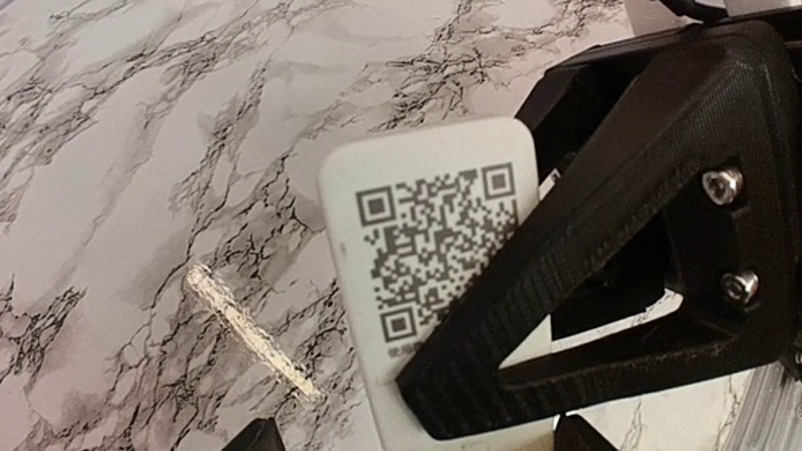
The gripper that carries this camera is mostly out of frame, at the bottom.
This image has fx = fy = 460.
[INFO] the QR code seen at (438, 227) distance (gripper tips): 0.055 m
